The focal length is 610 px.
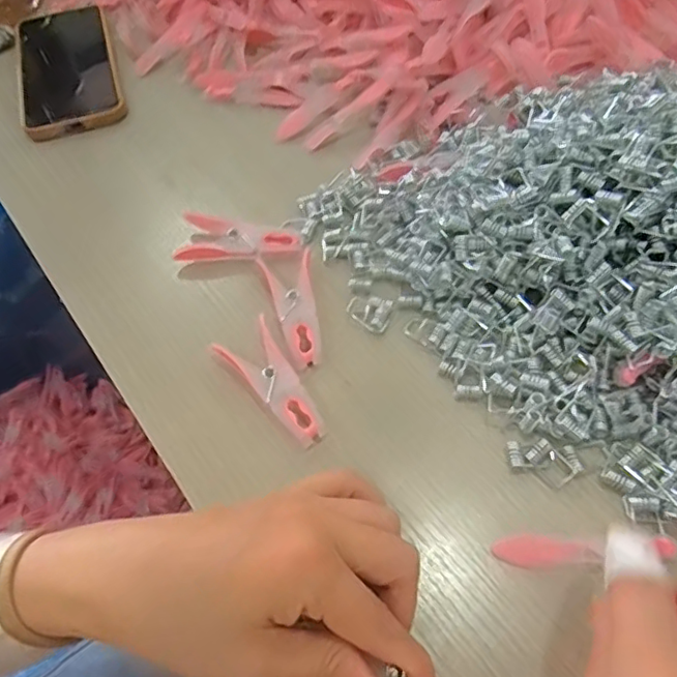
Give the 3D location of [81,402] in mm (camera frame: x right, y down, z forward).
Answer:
(-427, 106, 1011)

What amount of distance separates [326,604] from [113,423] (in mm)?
838

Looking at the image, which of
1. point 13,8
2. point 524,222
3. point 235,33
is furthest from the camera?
point 13,8

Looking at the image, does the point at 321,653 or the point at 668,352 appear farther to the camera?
the point at 668,352

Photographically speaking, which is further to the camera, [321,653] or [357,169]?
[357,169]

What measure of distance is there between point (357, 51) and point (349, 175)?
12.6 centimetres

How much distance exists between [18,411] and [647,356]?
3.215ft

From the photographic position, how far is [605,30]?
0.433 m

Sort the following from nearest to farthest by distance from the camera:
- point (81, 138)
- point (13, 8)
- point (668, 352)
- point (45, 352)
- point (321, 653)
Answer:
point (321, 653), point (668, 352), point (81, 138), point (13, 8), point (45, 352)

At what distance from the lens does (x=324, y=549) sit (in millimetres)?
230

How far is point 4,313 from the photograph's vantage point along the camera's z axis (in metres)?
0.960

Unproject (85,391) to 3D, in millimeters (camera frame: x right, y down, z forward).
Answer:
(-424, 89, 1018)

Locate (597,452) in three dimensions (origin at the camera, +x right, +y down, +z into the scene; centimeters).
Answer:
(13.0, 5.7, 30.5)

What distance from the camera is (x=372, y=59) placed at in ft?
1.518

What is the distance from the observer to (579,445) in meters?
0.307

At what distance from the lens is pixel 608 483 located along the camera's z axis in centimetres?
29.4

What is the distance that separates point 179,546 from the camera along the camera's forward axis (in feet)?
0.771

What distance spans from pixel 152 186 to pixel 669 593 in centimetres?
43.9

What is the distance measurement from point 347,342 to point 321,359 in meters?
0.019

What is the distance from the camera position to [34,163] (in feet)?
1.484

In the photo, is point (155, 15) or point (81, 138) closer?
point (81, 138)

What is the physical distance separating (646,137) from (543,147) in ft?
0.172

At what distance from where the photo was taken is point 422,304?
353 mm
